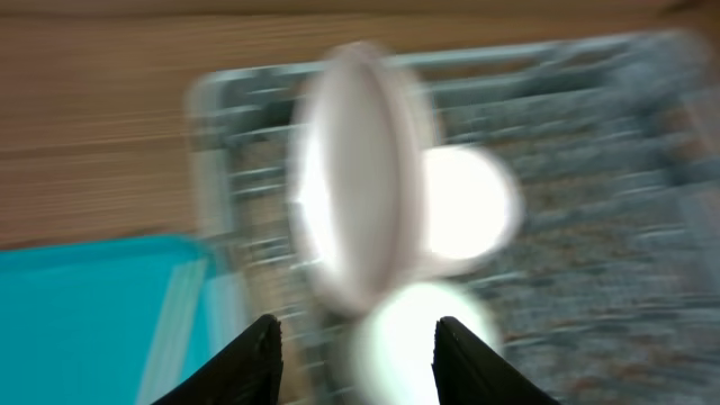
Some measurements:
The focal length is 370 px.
In the gripper's forward direction, the gap from the tips to the grey dish rack at pixel (591, 110) measures 34.7 cm.
Laterally, the grey dish rack at pixel (591, 110) lies away from the gripper tips by 26.4 cm to the right.
